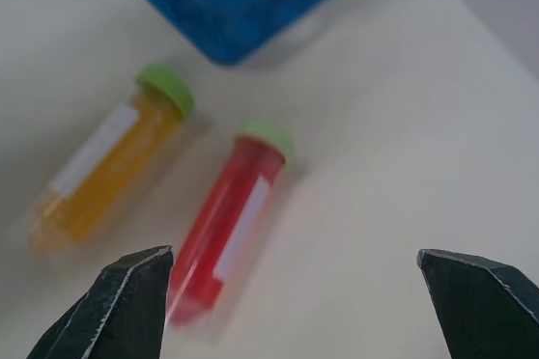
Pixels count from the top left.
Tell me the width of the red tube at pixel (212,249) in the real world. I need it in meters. approx. 0.028 meters
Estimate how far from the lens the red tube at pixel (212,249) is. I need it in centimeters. approx. 19.4 centimeters
